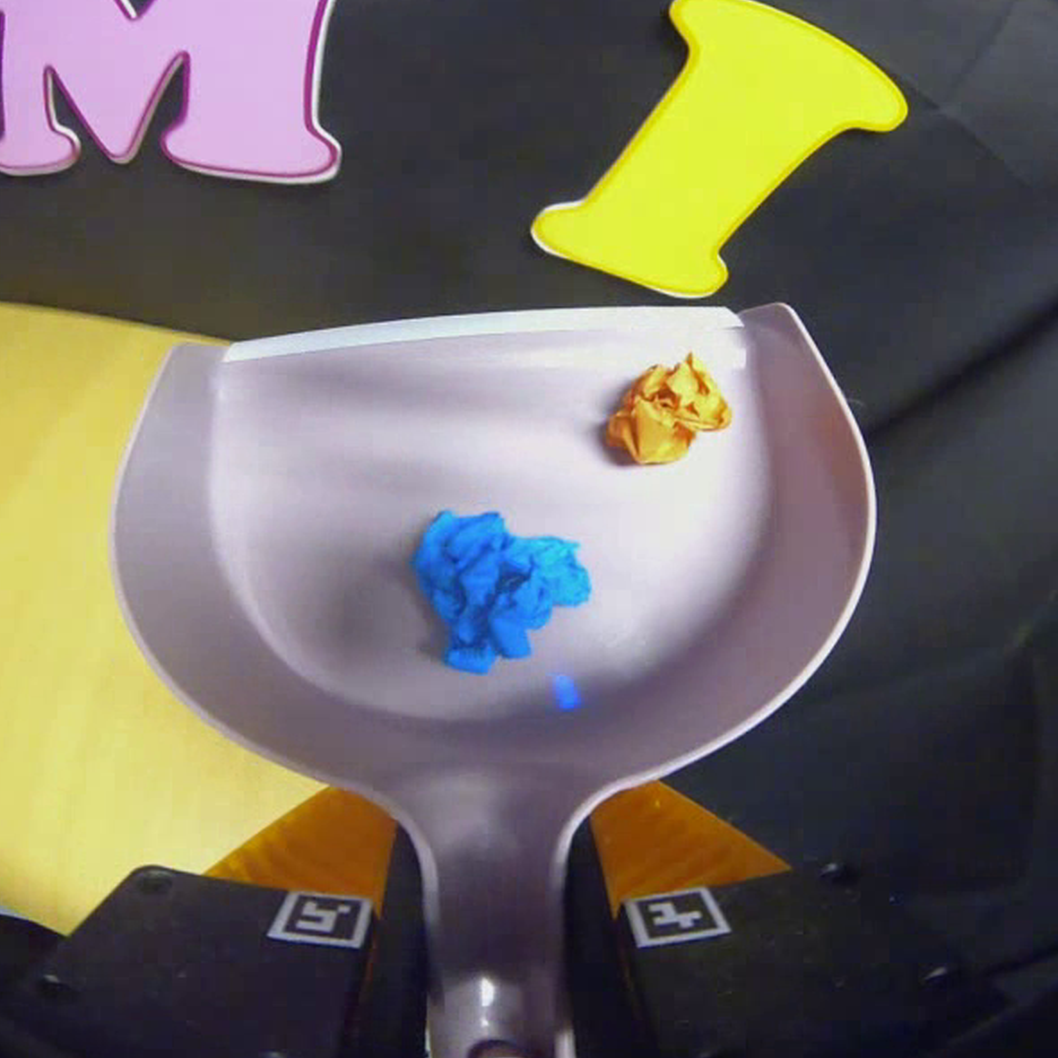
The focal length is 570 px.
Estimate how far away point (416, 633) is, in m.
0.150
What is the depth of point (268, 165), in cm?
21.3
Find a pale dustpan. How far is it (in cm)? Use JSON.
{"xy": [307, 472], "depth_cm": 16.5}
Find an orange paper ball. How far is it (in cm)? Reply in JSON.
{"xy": [667, 411], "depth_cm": 15.8}
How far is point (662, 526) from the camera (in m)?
0.156
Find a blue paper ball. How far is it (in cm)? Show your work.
Pixel: (497, 583)
Edge pixels: (429, 604), (576, 554)
Size in pixels = √((576 - 429)² + (604 - 554)²) = 155 px
Actual size ≈ 4.2 cm
Distance = focal length × actual size / size in pixels = 570 × 4.2 / 155 = 15.4 cm
